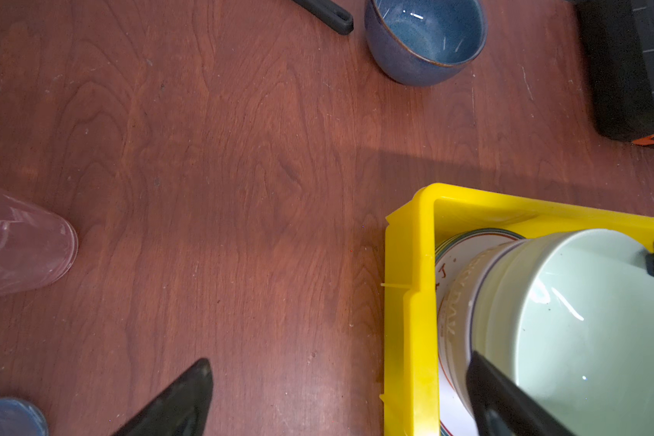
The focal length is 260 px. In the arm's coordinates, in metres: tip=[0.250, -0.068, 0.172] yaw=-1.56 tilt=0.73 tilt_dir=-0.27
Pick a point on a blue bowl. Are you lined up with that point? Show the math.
Blue bowl: at (425, 22)
Where the gripper would land if lowered straight down: (297, 318)
Offset right in the image ≈ 0.155 m
Offset up in the image ≈ 0.344 m
Image right, in the arm's axes = (cos(yaw), sin(yaw)) = (cos(-1.56), sin(-1.56)) = (0.011, -1.000)
Image up, in the arm's axes = (-sin(yaw), cos(yaw)) = (1.000, 0.011)
Move = offset right · image right + offset up · image up = 0.155 · (0.011, -1.000) + 0.344 · (1.000, 0.011) = (0.346, -0.151) m
Goal = tip + move = (0.250, -0.068) + (0.346, -0.151) = (0.596, -0.219) m
Length of the move = √(0.346² + (-0.151)²) = 0.378 m
Lined up (within 0.02 m)? 0.378 ≥ 0.02, so no
